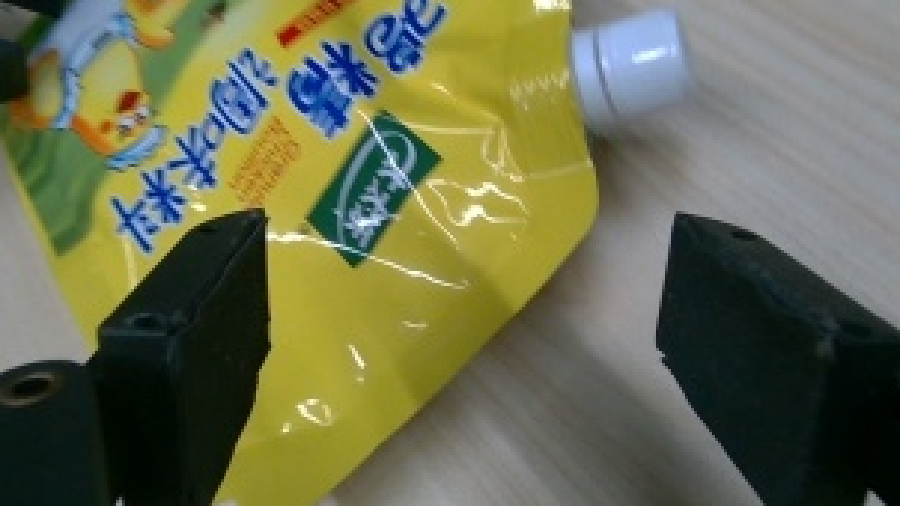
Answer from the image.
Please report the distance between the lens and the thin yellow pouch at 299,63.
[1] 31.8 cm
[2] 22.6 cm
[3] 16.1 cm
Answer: [3] 16.1 cm
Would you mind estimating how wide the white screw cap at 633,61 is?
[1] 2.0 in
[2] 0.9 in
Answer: [2] 0.9 in
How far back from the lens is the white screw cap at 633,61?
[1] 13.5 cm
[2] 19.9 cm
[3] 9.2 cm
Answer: [1] 13.5 cm
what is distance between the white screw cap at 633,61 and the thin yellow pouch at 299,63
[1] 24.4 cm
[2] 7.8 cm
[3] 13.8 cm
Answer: [2] 7.8 cm
